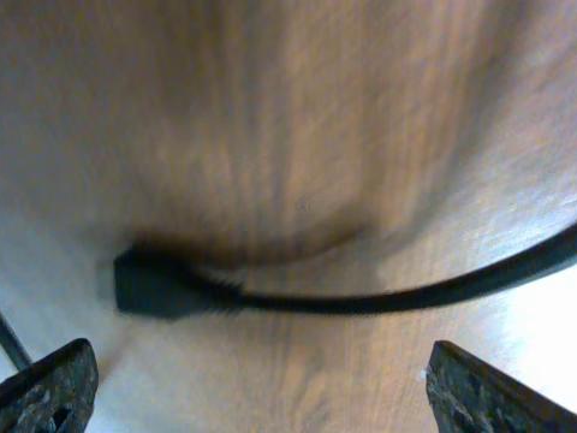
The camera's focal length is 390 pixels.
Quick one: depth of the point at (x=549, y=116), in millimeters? 77 millimeters
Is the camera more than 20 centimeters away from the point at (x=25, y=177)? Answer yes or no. no
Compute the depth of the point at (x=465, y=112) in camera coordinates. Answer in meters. 0.079 meters
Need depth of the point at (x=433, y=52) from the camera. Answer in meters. 0.073 meters
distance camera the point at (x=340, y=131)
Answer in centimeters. 8.8 centimeters
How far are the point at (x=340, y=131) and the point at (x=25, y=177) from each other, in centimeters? 10.1 centimeters
